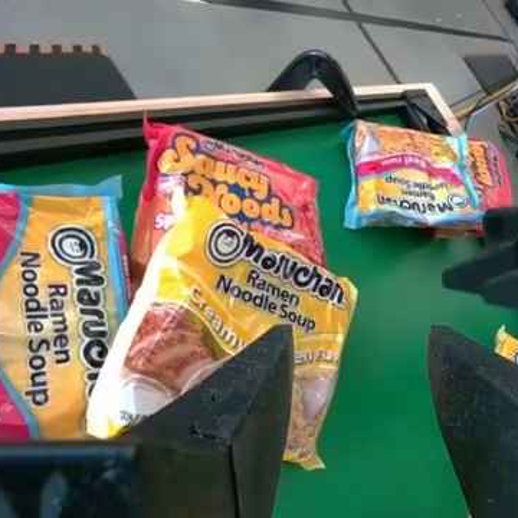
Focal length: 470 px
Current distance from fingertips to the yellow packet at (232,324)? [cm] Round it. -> 14 centimeters
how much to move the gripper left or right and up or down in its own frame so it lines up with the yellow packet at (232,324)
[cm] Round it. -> left 5 centimeters, then down 5 centimeters
